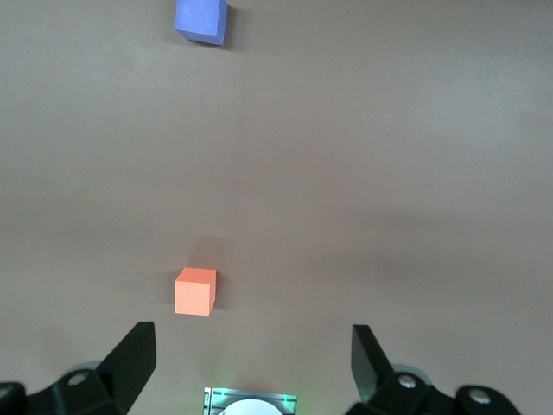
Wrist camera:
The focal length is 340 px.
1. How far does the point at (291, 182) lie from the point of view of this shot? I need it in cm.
58.7 centimetres
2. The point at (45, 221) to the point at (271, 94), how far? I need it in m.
0.468 metres
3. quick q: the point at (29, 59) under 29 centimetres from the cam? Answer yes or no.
No
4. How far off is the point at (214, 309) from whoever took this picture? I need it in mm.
649 millimetres
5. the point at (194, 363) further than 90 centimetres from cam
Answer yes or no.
No
